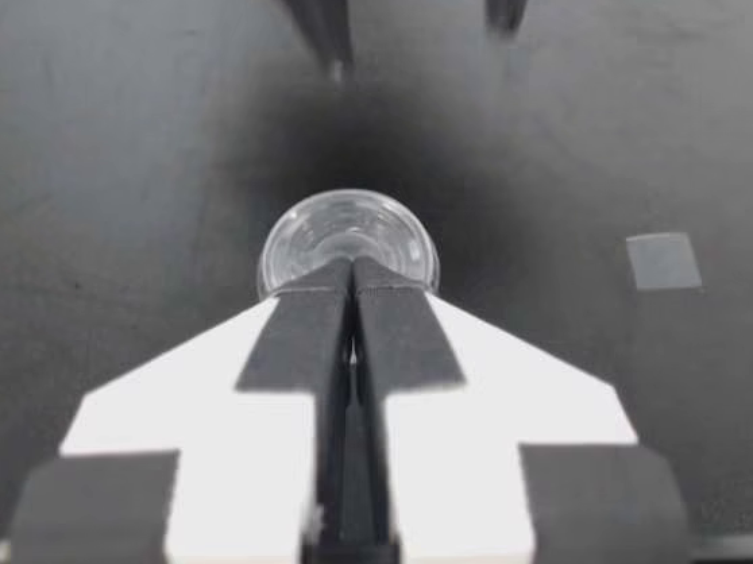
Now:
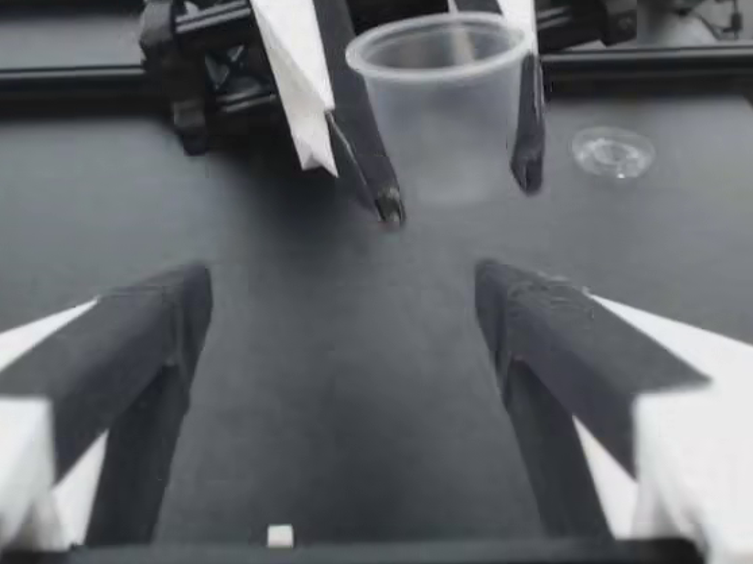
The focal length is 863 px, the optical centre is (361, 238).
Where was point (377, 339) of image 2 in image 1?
[423, 56]
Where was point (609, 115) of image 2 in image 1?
out of view
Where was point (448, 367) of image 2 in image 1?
[520, 96]
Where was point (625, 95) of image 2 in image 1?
out of view
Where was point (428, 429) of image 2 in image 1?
[493, 183]
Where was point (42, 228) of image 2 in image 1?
out of view
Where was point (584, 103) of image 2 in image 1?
out of view
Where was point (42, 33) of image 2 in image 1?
out of view
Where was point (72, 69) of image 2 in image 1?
out of view
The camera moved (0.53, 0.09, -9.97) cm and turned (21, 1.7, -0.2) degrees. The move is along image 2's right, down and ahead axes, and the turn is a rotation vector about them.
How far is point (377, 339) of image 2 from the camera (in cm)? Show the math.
Match in image 1: (423, 56)
Lens distortion: small
Corrected for the turn = (423, 56) rotated by (-21, -1.7, 0.2) degrees = (397, 376)
Parallax in y = 376 - 339 = 37 px
Pixels from centre = 376 - 238 = 138 px
Depth = (focal length × move down - pixels from centre × move ahead) / parallax = (863 × 0.09 - 138 × (-9.97)) / 37 = (77.67 - (-1375.86)) / 37 = 1453.53 / 37 = 39.3 cm
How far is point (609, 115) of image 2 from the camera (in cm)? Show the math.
Match in image 1: out of view, so can't triangulate
Depth ≈ 55.1 cm
